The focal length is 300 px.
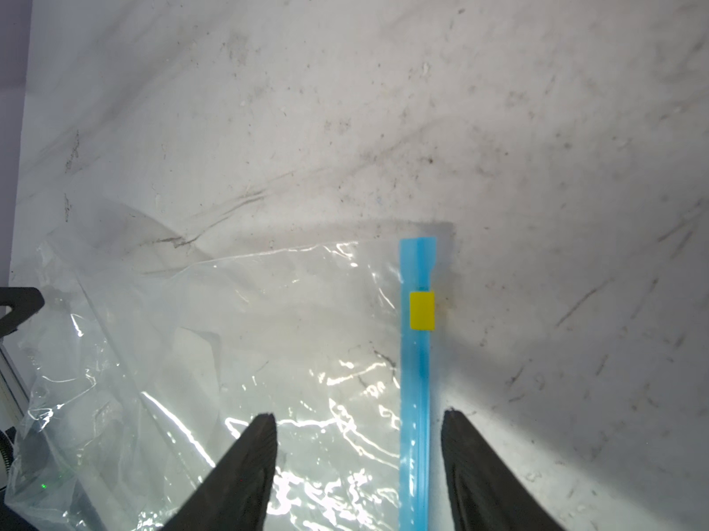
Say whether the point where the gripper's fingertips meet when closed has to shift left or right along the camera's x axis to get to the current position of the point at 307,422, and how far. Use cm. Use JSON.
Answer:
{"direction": "left", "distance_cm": 2.4}

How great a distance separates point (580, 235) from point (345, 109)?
0.110 m

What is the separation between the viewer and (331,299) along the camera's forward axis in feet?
0.492

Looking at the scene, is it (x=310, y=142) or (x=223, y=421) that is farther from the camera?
(x=223, y=421)

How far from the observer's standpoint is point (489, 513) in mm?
65

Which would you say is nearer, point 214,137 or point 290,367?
point 290,367

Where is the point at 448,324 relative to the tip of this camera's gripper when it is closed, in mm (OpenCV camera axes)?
(39, -25, 27)

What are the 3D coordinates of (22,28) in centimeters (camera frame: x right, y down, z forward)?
(-42.2, -28.3, 37.3)

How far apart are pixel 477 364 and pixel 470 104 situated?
0.096 metres

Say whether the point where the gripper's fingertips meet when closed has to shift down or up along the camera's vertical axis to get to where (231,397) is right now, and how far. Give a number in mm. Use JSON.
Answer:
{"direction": "down", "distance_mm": 29}

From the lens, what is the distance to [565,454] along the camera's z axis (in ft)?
0.345

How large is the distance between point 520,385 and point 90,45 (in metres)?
0.429

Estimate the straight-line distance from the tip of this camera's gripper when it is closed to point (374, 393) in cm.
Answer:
4.7

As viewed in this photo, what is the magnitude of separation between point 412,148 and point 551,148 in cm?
5.1

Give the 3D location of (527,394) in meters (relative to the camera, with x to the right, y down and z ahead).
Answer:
(0.063, 0.044, 0.110)

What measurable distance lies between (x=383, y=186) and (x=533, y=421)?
0.343 feet

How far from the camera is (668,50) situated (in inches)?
3.47

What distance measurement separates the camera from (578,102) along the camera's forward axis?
0.099m

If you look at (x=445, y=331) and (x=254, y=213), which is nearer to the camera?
(x=445, y=331)

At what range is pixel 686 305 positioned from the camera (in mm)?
89

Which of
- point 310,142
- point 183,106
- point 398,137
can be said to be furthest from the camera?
point 183,106

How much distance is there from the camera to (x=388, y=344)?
0.447 ft

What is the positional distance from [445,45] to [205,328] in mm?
200

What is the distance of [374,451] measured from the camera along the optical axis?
0.464ft

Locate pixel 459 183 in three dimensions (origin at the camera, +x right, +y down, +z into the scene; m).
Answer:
(0.042, -0.031, 0.119)

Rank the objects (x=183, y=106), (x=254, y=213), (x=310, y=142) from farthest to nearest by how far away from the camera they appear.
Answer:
(x=183, y=106)
(x=254, y=213)
(x=310, y=142)

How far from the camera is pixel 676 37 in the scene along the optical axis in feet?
0.286
